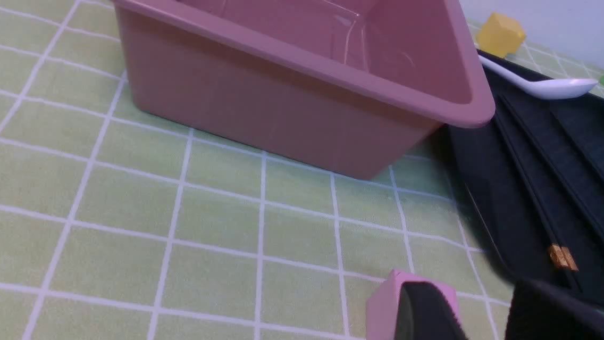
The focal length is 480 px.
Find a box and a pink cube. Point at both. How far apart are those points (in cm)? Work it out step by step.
Box: at (291, 100), depth ~ 27.0 cm
Pink cube: at (382, 324), depth ~ 24.1 cm
Gap across the image ~ 12.6 cm
Depth gap = 27.0 - 24.1 = 2.9 cm
Total distance = sqrt(gap across the image**2 + depth gap**2) = sqrt(12.6**2 + 2.9**2) = 12.9 cm
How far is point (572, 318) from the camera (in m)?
0.097
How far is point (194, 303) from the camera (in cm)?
23.3
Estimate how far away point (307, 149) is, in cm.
30.9
